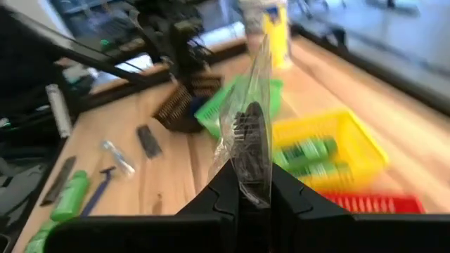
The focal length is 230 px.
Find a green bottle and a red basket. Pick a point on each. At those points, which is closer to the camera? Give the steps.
Green bottle: pixel (66, 210), depth: about 37.8 cm
Red basket: pixel (358, 203), depth: about 23.9 cm
Depths: 23.9 < 37.8
Answer: red basket
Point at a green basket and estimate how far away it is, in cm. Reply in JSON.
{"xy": [207, 114], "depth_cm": 42.7}
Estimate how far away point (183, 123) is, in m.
0.462
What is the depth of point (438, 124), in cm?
35.0
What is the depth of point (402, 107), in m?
0.393
